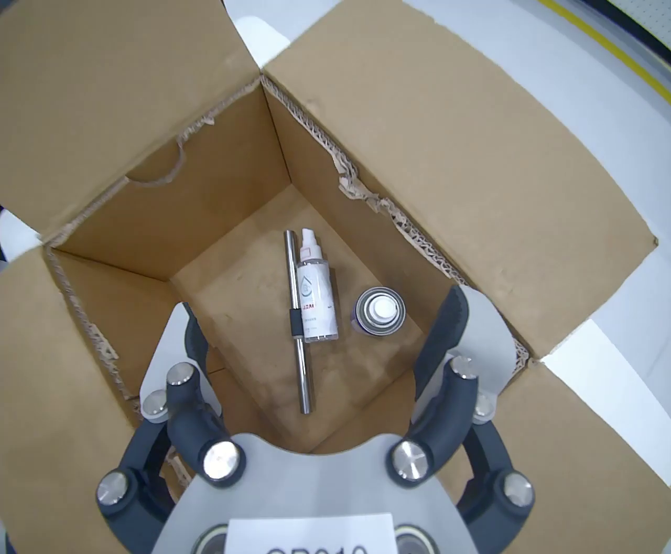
> Need depth of the metal rod at (294, 312) from the camera.
0.308 meters.
> The white spray bottle at (314, 293) or the aerosol can at (380, 310): which one is farther away from the camera?
The white spray bottle.
> Can you estimate how far the metal rod at (294, 312) is from the aerosol can at (380, 310)?
The distance is about 0.112 meters.
> Give an estimate of the distance between point (529, 418) and the white spray bottle at (314, 293).
Close to 0.210 meters.
